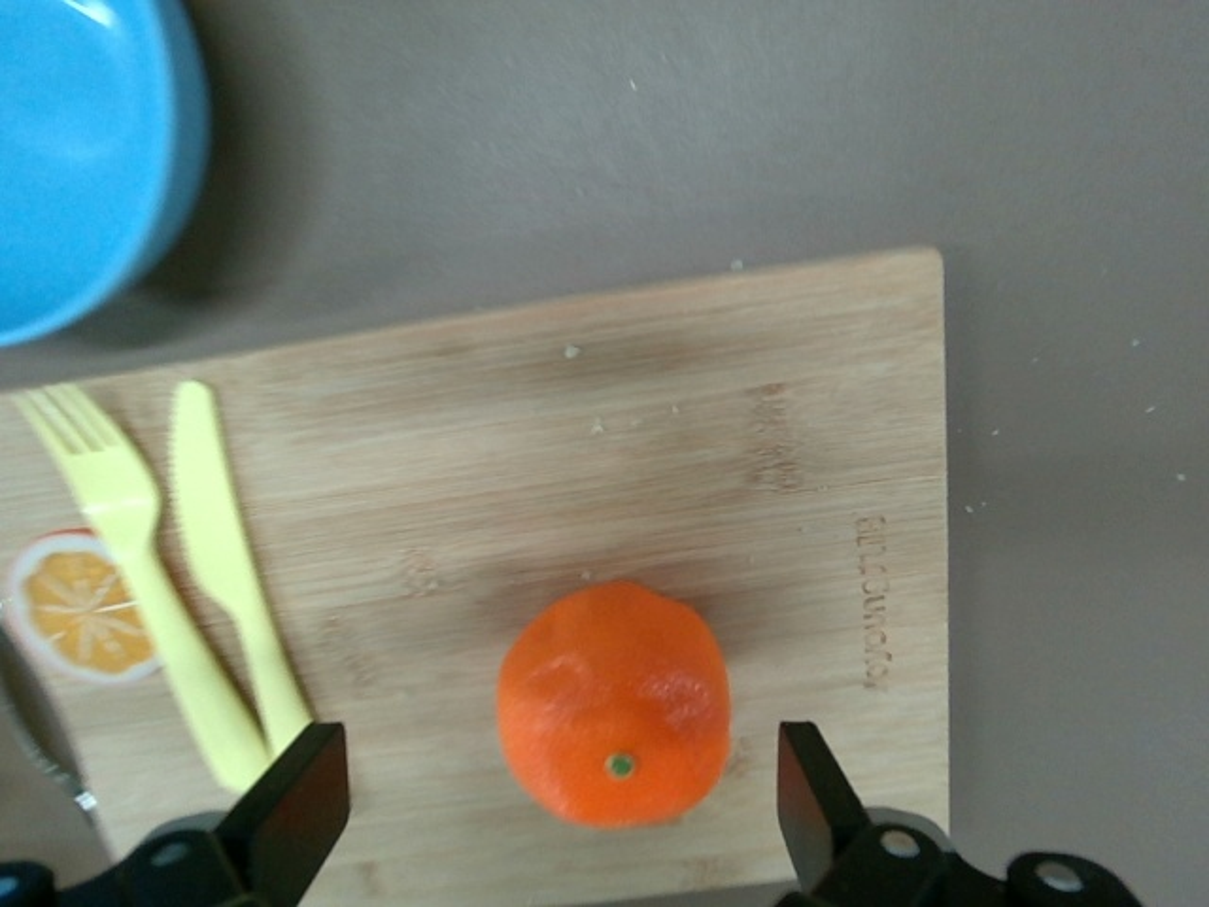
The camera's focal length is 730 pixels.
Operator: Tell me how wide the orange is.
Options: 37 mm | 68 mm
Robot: 68 mm
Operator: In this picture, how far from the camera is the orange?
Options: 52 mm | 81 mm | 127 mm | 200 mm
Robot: 200 mm
